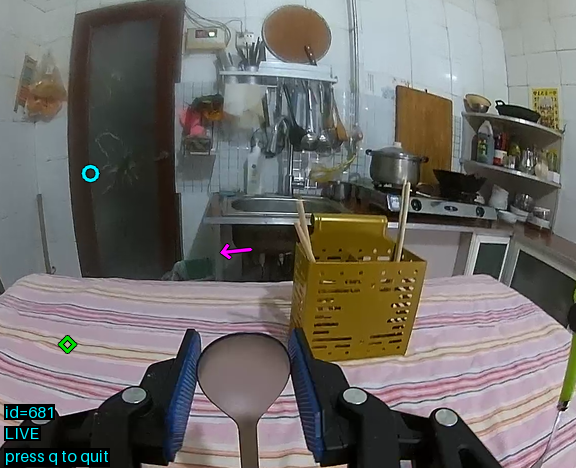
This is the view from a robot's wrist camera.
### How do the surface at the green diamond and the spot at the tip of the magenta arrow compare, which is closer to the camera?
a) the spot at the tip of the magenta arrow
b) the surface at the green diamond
b)

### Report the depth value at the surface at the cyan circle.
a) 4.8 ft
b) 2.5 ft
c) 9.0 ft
a)

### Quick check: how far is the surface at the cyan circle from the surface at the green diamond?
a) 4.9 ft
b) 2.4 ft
a)

